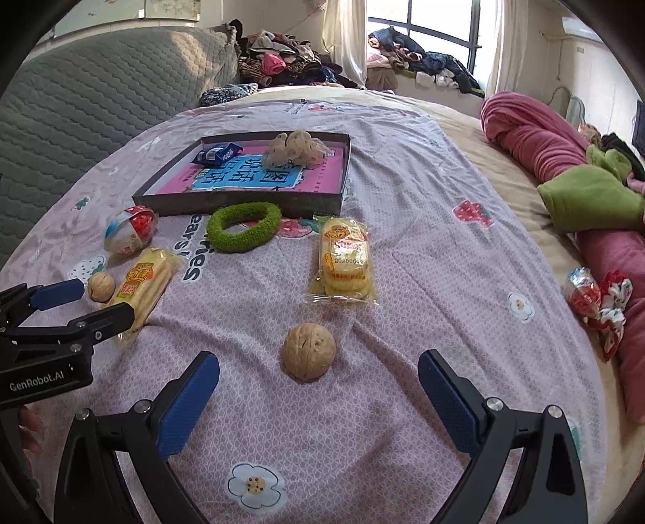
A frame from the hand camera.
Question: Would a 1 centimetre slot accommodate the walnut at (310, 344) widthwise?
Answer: no

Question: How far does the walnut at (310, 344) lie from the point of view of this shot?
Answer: 141 millimetres.

